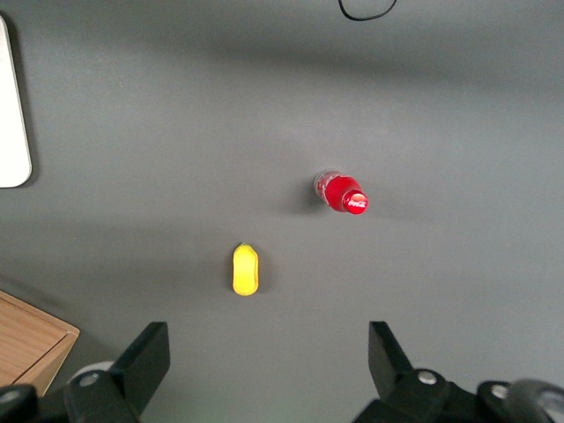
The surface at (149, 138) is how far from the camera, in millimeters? 568 millimeters
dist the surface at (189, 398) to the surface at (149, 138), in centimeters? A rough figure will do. 49 centimeters
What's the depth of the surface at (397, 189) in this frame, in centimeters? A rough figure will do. 61 centimeters
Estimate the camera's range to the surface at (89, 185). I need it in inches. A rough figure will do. 23 inches
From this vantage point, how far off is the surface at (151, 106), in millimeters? 559 millimeters
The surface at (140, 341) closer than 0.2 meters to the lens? yes
